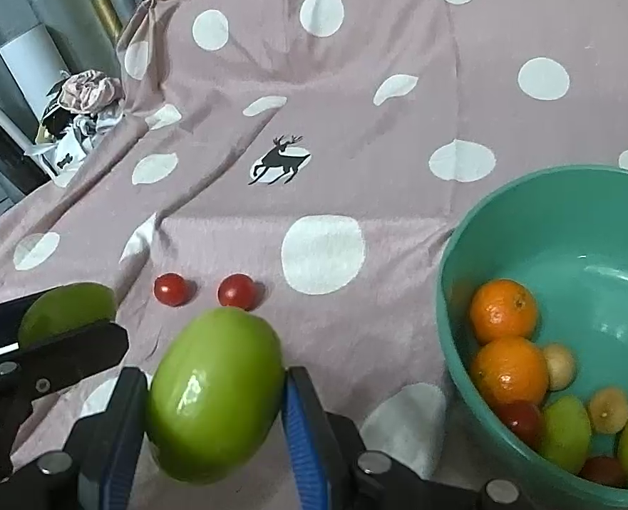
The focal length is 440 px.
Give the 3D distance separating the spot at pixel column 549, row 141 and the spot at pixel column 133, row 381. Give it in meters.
about 0.440 meters
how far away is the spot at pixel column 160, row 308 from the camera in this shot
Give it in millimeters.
about 352 millimeters
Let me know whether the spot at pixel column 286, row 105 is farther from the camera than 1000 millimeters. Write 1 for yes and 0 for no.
0
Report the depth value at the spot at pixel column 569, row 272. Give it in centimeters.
about 26.7 centimeters
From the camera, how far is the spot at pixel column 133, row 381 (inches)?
about 4.0 inches
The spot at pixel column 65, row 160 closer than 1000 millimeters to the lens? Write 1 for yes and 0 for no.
1
